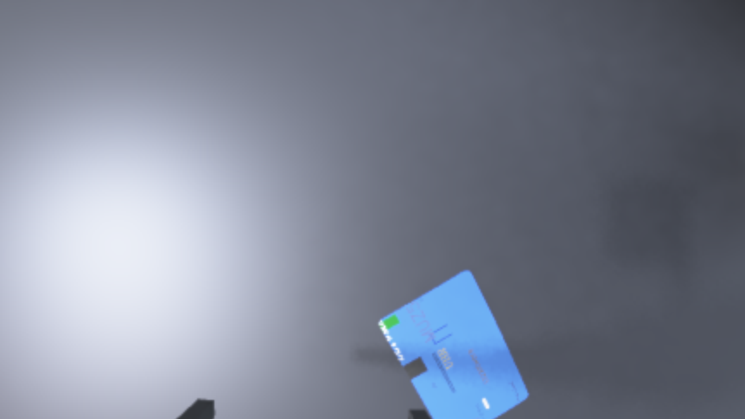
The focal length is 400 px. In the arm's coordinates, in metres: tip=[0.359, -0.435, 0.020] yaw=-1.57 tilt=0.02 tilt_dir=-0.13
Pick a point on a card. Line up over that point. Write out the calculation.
Card: at (455, 357)
Going straight down, the gripper lands at: (321, 348)
Gap right in the picture ≈ 0.070 m
Gap up in the picture ≈ -0.004 m
Picture right, in the arm's axes = (cos(yaw), sin(yaw)) = (cos(-1.57), sin(-1.57)) = (0.001, -1.000)
Picture up, in the arm's axes = (-sin(yaw), cos(yaw)) = (1.000, 0.001)
Move = gap right · picture right + gap up · picture up = 0.070 · (0.001, -1.000) + (-0.004) · (1.000, 0.001) = (-0.004, -0.070) m
Goal = tip + move = (0.359, -0.435) + (-0.004, -0.070) = (0.355, -0.505) m
Length of the move = √((-0.004)² + (-0.070)²) = 0.070 m
Lined up to begin with (within 0.02 m)? 0.070 ≥ 0.02, so no
